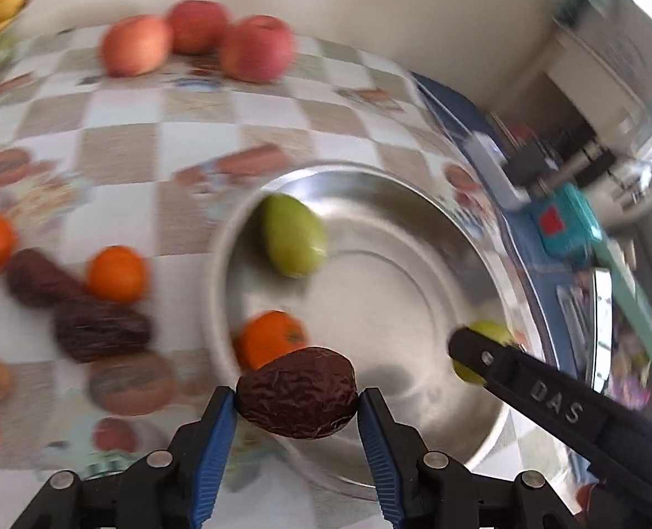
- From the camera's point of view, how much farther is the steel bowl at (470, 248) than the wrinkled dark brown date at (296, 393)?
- 16.6 cm
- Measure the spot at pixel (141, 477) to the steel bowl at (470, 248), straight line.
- 27.8 cm
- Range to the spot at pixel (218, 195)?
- 22.8 cm
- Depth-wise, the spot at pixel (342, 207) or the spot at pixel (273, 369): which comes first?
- the spot at pixel (273, 369)
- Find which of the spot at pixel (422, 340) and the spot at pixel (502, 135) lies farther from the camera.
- the spot at pixel (502, 135)
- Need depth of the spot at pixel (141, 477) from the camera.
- 5.7 cm
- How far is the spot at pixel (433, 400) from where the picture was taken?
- 22.0 cm
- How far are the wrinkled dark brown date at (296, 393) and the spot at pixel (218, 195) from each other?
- 16.7 cm
